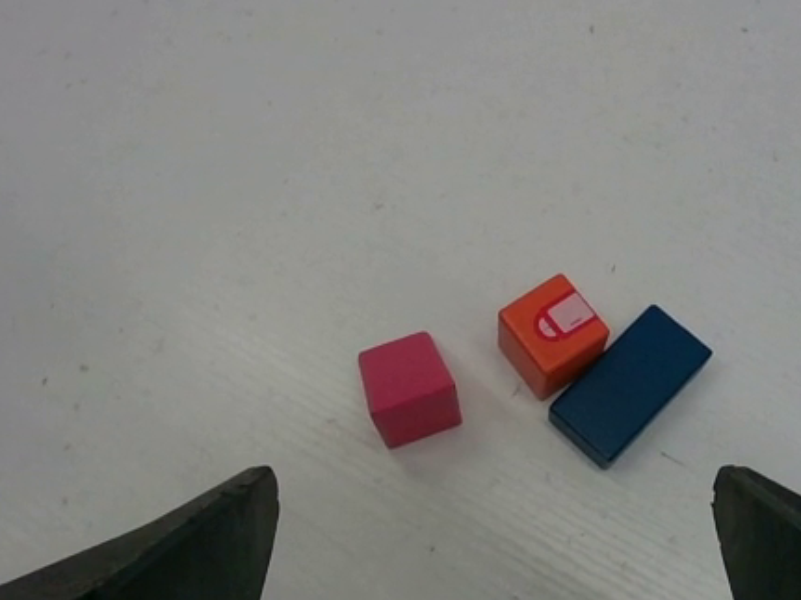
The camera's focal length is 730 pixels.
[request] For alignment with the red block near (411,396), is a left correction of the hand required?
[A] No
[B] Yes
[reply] [B] Yes
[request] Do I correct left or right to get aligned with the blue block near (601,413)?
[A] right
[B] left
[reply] [A] right
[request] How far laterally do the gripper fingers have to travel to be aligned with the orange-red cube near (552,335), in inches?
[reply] 0.7in to the right
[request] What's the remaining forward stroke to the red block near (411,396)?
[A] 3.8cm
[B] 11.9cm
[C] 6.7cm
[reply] [C] 6.7cm
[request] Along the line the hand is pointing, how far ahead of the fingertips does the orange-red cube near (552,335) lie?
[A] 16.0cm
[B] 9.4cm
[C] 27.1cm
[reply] [B] 9.4cm
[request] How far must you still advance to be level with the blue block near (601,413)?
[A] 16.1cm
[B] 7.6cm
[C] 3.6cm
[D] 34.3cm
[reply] [B] 7.6cm
